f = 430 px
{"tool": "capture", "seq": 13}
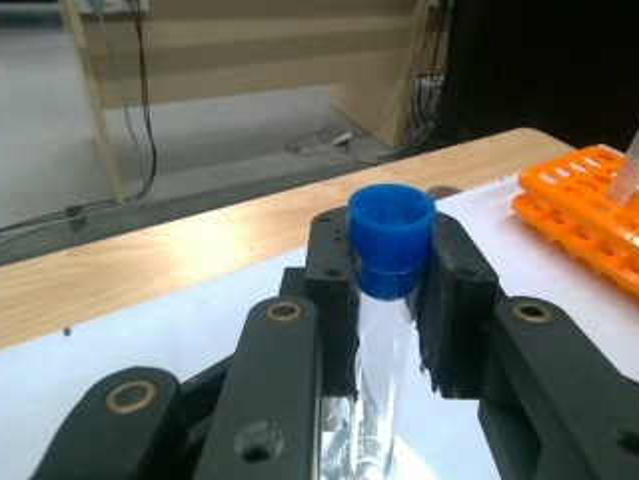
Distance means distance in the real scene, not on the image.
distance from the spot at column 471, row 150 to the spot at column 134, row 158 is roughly 4.4 feet
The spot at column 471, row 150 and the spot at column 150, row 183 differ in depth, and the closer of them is the spot at column 471, row 150.
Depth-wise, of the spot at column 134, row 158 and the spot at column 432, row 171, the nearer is the spot at column 432, row 171.
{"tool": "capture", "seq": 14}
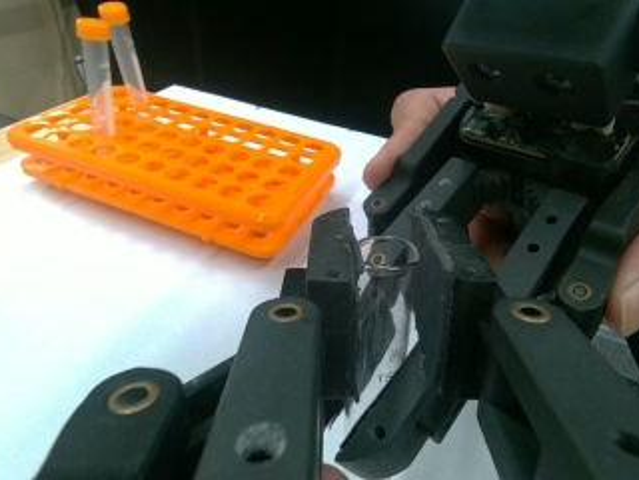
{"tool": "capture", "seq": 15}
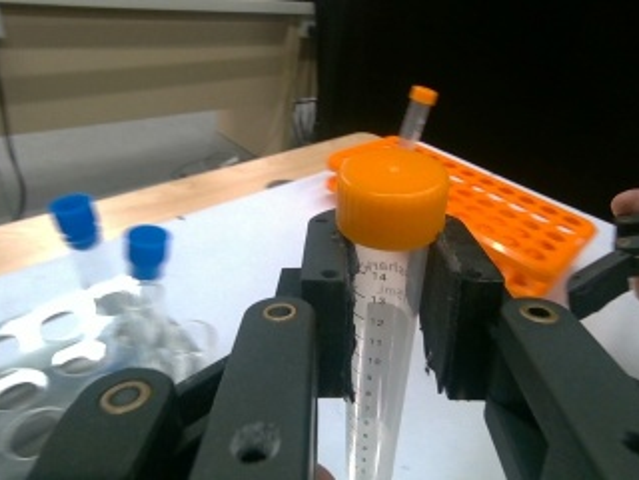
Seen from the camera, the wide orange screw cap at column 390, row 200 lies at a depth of 0.3 feet.
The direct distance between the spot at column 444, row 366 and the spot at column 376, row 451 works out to 0.2 feet.
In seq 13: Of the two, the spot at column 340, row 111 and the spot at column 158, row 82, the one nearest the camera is the spot at column 158, row 82.
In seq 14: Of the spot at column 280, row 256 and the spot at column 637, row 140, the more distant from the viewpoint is the spot at column 280, row 256.
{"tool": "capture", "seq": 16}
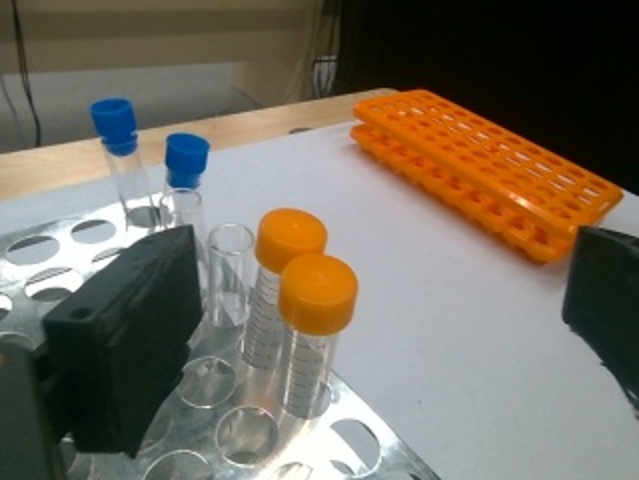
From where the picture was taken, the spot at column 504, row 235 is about 1.2 feet away.
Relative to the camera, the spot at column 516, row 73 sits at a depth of 3.6 feet.
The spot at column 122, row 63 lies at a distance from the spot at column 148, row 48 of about 0.3 feet.
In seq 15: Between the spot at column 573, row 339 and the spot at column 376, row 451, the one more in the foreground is the spot at column 573, row 339.
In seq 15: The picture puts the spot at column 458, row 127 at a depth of 4.0 feet.
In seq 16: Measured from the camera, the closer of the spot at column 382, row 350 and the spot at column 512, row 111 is the spot at column 382, row 350.
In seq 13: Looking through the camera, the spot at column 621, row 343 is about 0.9 feet away.
